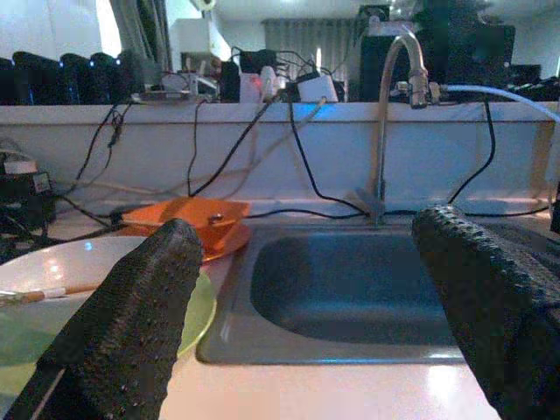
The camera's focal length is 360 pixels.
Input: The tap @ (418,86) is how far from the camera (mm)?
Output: 448 millimeters.
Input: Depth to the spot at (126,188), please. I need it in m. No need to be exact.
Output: 0.70 meters.
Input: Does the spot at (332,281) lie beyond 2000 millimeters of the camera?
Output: Nope.
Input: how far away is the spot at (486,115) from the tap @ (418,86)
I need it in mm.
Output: 263 millimeters.
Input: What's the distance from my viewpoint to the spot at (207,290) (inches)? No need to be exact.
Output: 15 inches.
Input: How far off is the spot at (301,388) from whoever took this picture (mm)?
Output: 266 millimeters.
